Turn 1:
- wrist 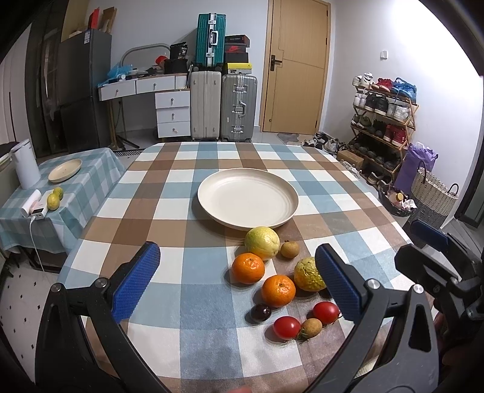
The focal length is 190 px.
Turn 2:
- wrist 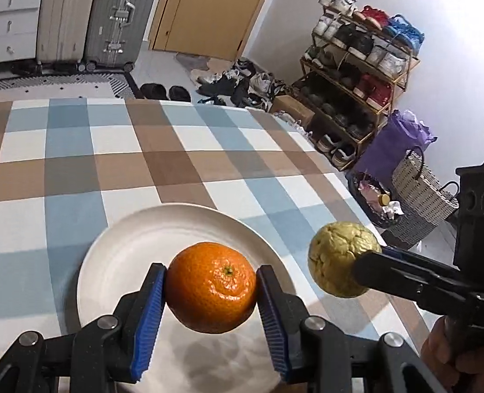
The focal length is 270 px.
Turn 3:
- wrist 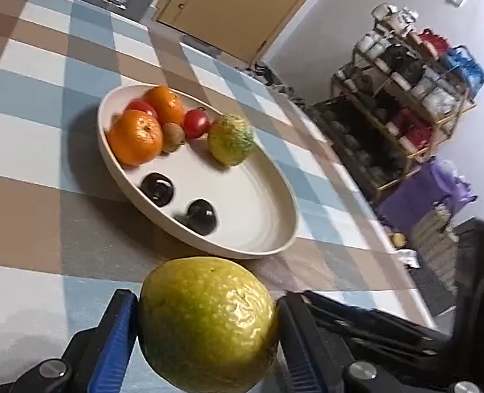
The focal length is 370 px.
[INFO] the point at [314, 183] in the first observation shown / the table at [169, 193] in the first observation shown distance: 1.2ft
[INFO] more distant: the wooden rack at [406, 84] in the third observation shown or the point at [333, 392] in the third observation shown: the wooden rack at [406, 84] in the third observation shown
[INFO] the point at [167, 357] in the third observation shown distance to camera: 0.3ft
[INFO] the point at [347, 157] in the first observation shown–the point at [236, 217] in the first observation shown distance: 5.4ft
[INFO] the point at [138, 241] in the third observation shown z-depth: 0.8ft
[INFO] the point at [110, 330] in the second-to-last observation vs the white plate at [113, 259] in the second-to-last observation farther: the white plate at [113, 259] in the second-to-last observation
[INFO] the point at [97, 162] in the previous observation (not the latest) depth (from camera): 1.0ft
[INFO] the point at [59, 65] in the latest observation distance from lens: 1.0ft
